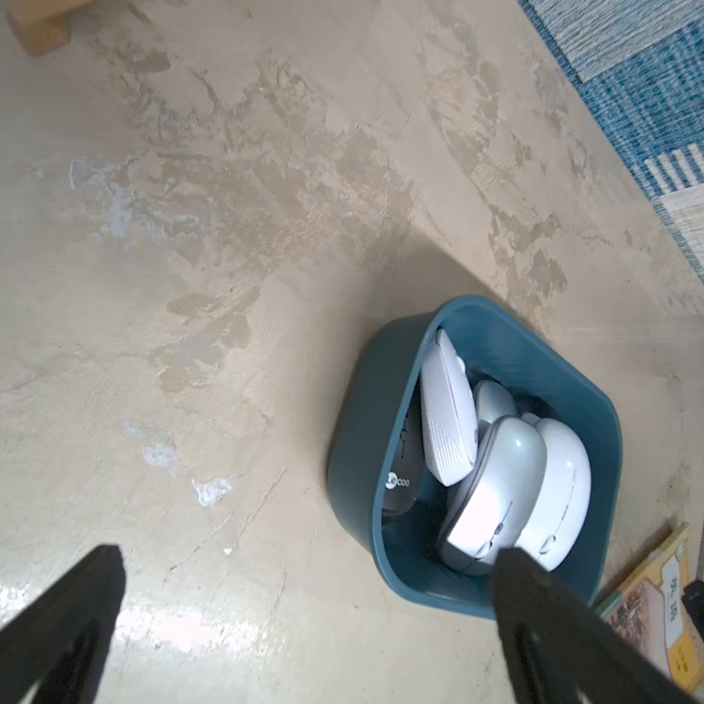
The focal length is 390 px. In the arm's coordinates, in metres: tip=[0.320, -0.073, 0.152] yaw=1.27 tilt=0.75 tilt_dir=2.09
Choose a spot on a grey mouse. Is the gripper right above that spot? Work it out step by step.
Grey mouse: pixel (497, 494)
Spot straight below the gripper: (176, 456)
Gap right in the picture ≈ 0.202 m
Gap up in the picture ≈ -0.039 m
Picture right, in the arm's axes = (cos(yaw), sin(yaw)) = (cos(1.27), sin(1.27)) = (0.296, 0.955)
Picture up, in the arm's axes = (-sin(yaw), cos(yaw)) = (-0.955, 0.296)
Move = gap right × picture right + gap up × picture up = 0.202 × (0.296, 0.955) + (-0.039) × (-0.955, 0.296) = (0.097, 0.181) m
Target = tip + move = (0.320, -0.073) + (0.097, 0.181) = (0.417, 0.108) m
Length of the move = √(0.097² + 0.181²) = 0.205 m
Lined up (within 0.02 m)? 0.205 ≥ 0.02, so no
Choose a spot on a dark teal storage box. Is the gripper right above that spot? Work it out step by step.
Dark teal storage box: pixel (501, 350)
Spot straight below the gripper: (176, 456)
Gap right in the picture ≈ 0.213 m
Gap up in the picture ≈ 0.053 m
Picture right, in the arm's axes = (cos(yaw), sin(yaw)) = (cos(1.27), sin(1.27)) = (0.296, 0.955)
Picture up, in the arm's axes = (-sin(yaw), cos(yaw)) = (-0.955, 0.296)
Move = gap right × picture right + gap up × picture up = 0.213 × (0.296, 0.955) + 0.053 × (-0.955, 0.296) = (0.012, 0.219) m
Target = tip + move = (0.320, -0.073) + (0.012, 0.219) = (0.332, 0.146) m
Length of the move = √(0.012² + 0.219²) = 0.219 m
Lined up (within 0.02 m)? 0.219 ≥ 0.02, so no
